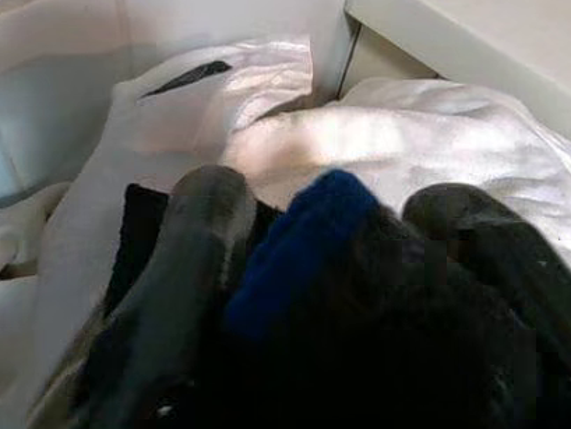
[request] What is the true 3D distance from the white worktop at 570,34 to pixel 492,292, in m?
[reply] 0.308 m.
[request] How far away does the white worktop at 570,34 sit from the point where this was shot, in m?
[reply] 0.315 m.
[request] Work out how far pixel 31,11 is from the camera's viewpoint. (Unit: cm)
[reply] 19.2 cm.
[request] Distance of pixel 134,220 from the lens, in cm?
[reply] 9.6 cm.
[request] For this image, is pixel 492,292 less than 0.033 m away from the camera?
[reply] No.
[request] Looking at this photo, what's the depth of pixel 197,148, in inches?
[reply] 6.6 in.
